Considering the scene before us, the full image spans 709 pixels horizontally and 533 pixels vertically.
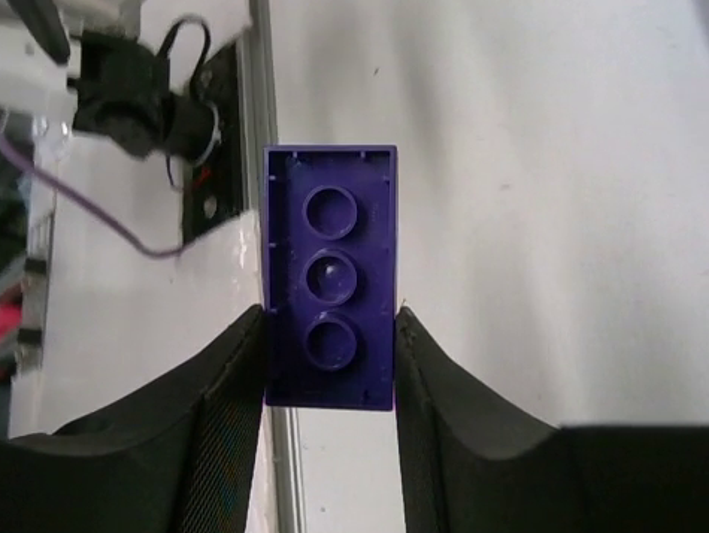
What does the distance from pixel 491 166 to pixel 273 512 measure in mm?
300

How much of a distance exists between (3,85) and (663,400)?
0.489 metres

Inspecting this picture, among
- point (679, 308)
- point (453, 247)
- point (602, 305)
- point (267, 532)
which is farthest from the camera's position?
point (267, 532)

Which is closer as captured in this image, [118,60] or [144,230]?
[118,60]

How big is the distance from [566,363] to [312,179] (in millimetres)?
223

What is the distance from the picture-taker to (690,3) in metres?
0.296

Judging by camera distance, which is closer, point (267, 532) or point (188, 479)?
point (188, 479)

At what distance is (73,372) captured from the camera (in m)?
0.751

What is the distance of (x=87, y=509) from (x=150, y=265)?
2.074ft

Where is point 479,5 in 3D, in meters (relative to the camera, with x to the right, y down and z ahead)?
(0.085, -0.178, 0.392)

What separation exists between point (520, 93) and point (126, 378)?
511 millimetres

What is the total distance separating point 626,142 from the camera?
1.011 feet

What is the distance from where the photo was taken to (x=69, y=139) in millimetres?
913

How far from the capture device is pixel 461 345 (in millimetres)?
359

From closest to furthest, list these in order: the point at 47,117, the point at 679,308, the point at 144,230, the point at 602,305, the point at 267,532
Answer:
the point at 679,308 < the point at 602,305 < the point at 267,532 < the point at 47,117 < the point at 144,230

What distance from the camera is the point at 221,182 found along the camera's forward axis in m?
0.568

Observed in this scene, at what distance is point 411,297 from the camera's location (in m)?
0.392

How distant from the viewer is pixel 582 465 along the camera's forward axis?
35 mm

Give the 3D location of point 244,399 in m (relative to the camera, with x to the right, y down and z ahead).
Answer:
(-0.021, 0.025, 0.111)

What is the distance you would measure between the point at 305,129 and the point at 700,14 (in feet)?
1.002

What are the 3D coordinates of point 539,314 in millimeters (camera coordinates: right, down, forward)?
(104, 27, 327)

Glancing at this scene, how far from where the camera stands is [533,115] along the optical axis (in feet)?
1.147

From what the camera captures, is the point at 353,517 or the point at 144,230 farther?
the point at 144,230
